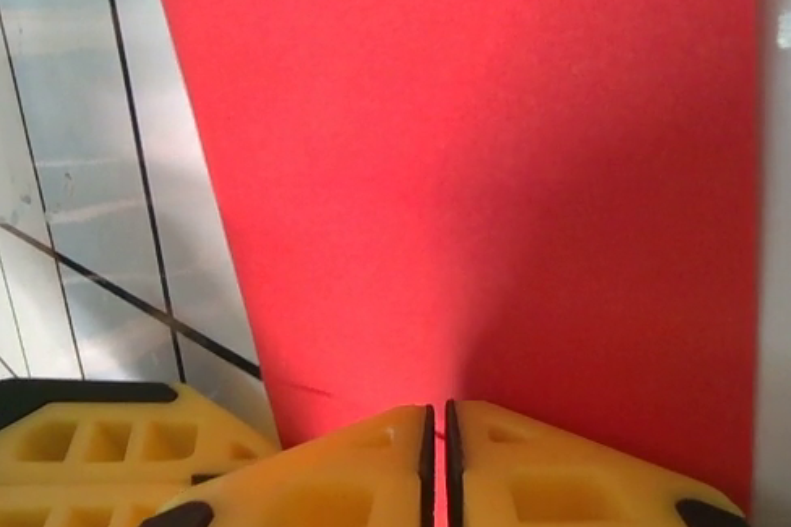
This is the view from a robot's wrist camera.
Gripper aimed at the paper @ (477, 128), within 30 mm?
no

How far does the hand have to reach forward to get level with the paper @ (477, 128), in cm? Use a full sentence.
To be level with the paper @ (477, 128), the gripper must still advance 0.9 cm.

